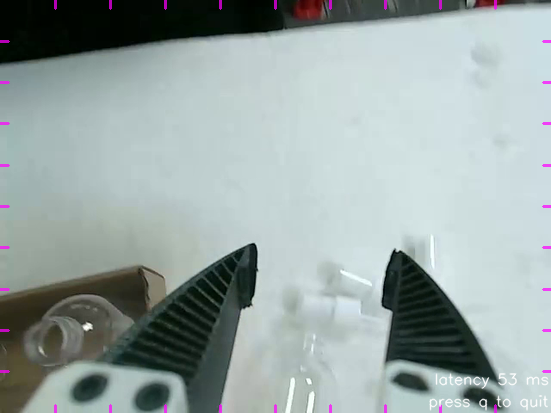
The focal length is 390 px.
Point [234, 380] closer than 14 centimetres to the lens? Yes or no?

No

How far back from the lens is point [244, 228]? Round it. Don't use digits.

Thirty-one centimetres

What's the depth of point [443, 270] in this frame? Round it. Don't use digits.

Thirty centimetres

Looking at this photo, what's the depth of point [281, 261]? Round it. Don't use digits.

Thirty centimetres

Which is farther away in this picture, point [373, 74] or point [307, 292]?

Point [373, 74]

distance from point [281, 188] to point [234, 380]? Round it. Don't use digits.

Fifteen centimetres

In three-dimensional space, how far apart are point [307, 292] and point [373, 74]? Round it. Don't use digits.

Twenty-two centimetres

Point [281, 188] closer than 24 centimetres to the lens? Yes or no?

No

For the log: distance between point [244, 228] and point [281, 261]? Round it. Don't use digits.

Four centimetres

